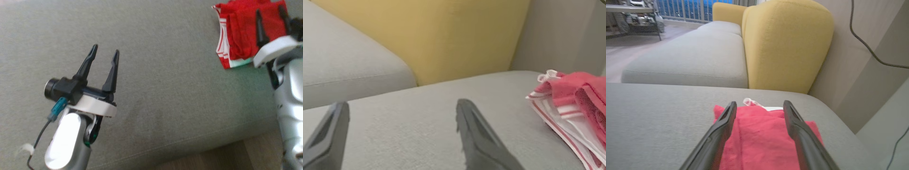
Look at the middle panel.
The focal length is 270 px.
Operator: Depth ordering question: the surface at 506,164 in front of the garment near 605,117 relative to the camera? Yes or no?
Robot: Yes
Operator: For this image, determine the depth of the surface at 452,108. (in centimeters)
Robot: 43.1 cm
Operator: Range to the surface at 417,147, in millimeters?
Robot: 322 mm
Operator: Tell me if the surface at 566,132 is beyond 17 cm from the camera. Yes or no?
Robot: Yes
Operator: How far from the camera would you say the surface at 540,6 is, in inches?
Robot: 32.3 in
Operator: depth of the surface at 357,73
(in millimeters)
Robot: 587 mm
